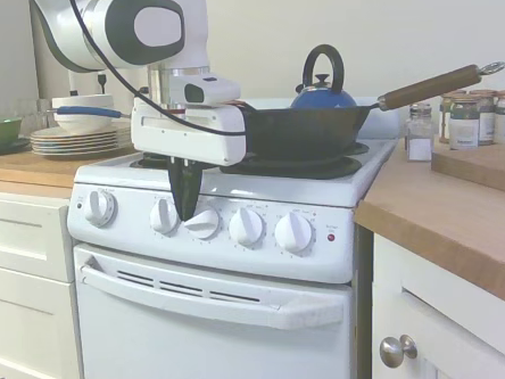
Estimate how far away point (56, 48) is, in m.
0.580
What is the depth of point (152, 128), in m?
0.656
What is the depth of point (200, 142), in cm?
59.5
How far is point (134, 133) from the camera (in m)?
0.687
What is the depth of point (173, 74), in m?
0.584
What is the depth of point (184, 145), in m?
0.616
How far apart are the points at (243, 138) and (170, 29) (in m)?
0.167
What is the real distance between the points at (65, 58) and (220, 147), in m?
0.231
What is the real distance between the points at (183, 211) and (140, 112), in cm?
15.9
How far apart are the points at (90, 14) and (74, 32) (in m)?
0.038
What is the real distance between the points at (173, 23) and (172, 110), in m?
0.124
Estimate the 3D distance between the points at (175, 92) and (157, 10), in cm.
11.0
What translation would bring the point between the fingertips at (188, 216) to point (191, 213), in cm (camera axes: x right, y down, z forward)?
0.5, -0.6, -0.8
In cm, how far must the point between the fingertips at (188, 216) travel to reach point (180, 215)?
1.3
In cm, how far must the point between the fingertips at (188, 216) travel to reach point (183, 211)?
1.7
